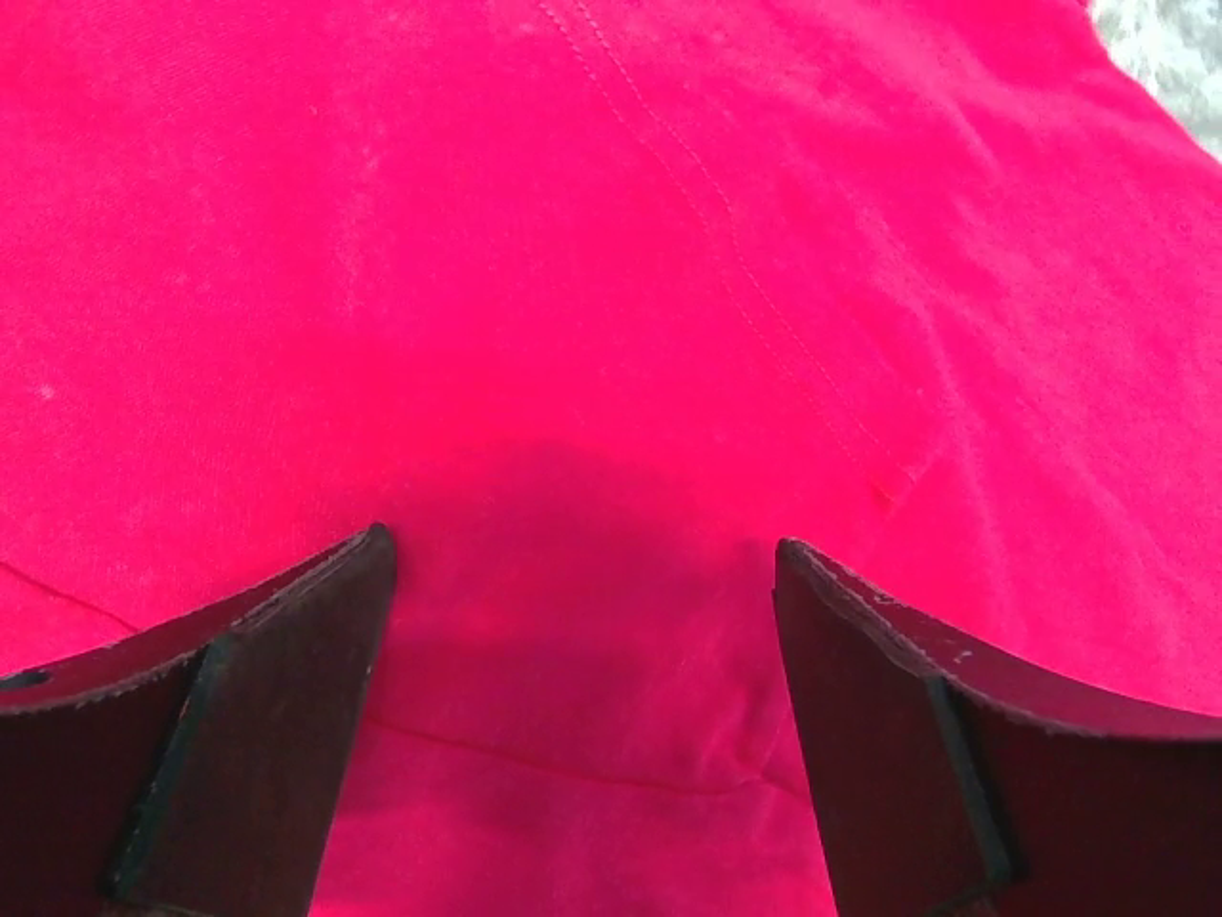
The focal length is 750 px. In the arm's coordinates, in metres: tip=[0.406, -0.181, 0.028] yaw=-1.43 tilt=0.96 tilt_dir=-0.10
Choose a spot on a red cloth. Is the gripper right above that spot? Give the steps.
Red cloth: at (600, 295)
Spot straight below the gripper: (569, 549)
Gap right in the picture ≈ 0.007 m
Gap up in the picture ≈ 0.055 m
Picture right, in the arm's axes = (cos(yaw), sin(yaw)) = (cos(-1.43), sin(-1.43)) = (0.140, -0.990)
Picture up, in the arm's axes = (-sin(yaw), cos(yaw)) = (0.990, 0.140)
Move = gap right · picture right + gap up · picture up = 0.007 · (0.140, -0.990) + 0.055 · (0.990, 0.140) = (0.055, 0.001) m
New position = tip + move = (0.406, -0.181) + (0.055, 0.001) = (0.461, -0.180) m
Distance to move = √(0.055² + 0.001²) = 0.055 m
Lined up (within 0.02 m)? 0.055 ≥ 0.02, so no
